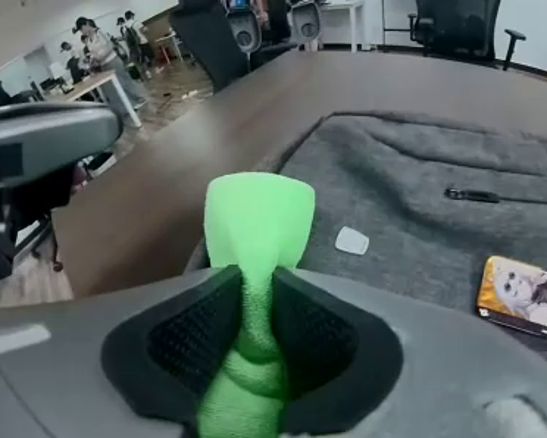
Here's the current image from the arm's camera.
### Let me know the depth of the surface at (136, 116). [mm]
The surface at (136, 116) lies at roughly 2169 millimetres from the camera.

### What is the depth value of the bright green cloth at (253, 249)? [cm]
The estimated depth of the bright green cloth at (253, 249) from the camera is 11.2 centimetres.

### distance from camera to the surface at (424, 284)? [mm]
The depth of the surface at (424, 284) is 135 millimetres.

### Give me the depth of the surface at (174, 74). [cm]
Looking through the camera, the surface at (174, 74) is about 361.7 centimetres away.

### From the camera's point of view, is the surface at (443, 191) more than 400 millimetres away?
No

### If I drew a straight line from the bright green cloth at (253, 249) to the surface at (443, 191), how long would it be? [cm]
The distance separating the bright green cloth at (253, 249) and the surface at (443, 191) is roughly 15.6 centimetres.

